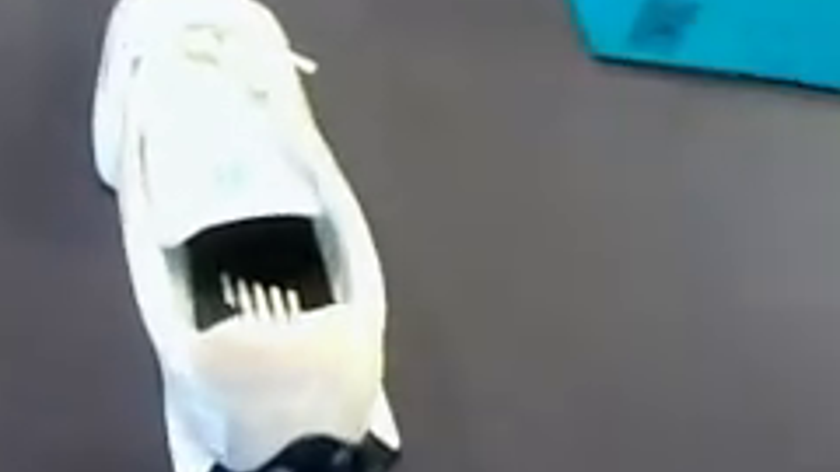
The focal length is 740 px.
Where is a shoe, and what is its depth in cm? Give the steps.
Position in the image: (257, 284)
Opposite edges: (130, 272), (361, 214)
Apparent span = √((361 - 130)² + (272 - 214)²) = 238 px
Physical span ≈ 8.6 cm
Distance = focal length · physical span / apparent span = 740 · 8.6 / 238 = 26.7 cm
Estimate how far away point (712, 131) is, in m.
0.465
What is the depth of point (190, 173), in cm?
26.2
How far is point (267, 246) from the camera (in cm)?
30.1
